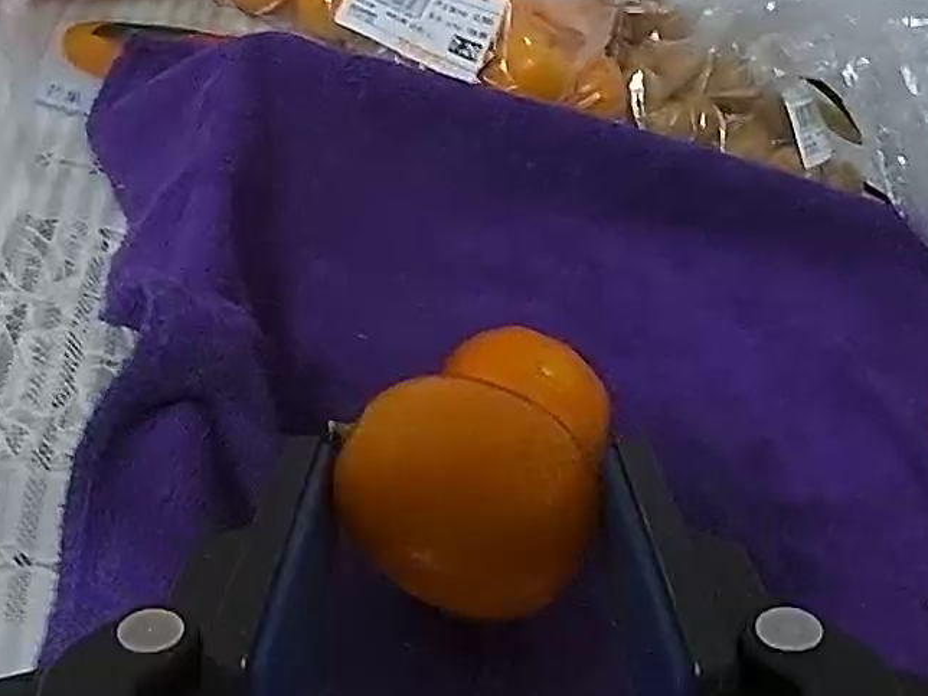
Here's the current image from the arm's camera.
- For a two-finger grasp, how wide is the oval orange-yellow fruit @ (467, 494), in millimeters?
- 36 mm.
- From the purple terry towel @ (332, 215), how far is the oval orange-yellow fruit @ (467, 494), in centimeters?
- 14.4 cm.
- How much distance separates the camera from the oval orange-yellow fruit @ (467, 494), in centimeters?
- 11.0 cm.
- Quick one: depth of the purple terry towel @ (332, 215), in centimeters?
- 24.4 cm.
